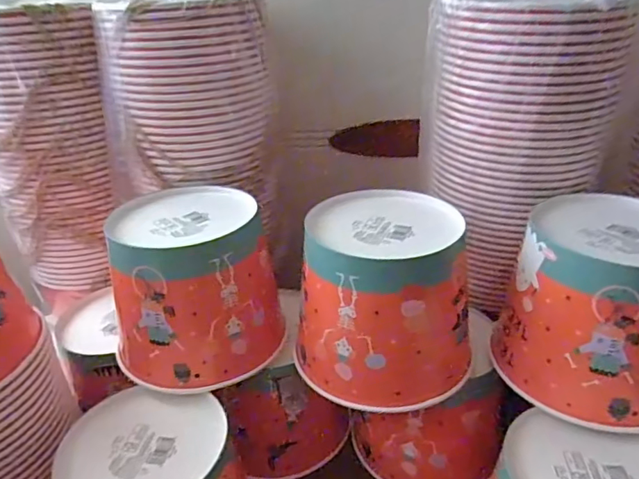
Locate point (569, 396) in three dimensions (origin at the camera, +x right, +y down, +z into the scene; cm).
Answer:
(19.9, 12.5, 40.2)

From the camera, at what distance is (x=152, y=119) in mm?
509

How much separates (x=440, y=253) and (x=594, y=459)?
0.197m

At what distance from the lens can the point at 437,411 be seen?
0.474 m

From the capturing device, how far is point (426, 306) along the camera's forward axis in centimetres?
38.5

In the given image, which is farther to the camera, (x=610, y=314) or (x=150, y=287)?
(x=150, y=287)

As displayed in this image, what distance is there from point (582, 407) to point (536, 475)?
0.221 ft

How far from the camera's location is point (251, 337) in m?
0.453

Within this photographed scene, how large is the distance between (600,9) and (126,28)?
39.8cm

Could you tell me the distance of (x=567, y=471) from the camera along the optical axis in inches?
14.77

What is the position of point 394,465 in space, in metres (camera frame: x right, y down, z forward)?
(0.074, 0.225, 0.502)

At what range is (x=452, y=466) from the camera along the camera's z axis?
47.9cm

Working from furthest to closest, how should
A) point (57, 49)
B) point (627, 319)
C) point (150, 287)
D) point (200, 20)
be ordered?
point (57, 49)
point (200, 20)
point (150, 287)
point (627, 319)

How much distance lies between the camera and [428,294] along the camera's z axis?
0.387m

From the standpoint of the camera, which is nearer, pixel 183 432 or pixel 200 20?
pixel 183 432

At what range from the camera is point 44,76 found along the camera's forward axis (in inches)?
20.21

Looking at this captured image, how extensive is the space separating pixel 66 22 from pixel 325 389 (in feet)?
1.426

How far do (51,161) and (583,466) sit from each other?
22.67 inches

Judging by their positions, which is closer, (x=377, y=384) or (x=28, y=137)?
(x=377, y=384)

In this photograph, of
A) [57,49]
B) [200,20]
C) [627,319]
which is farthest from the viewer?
[57,49]

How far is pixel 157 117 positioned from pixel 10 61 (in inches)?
5.89

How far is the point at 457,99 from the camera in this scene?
0.464 m

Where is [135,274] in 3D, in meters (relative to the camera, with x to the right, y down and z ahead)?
(-0.150, 0.028, 0.410)
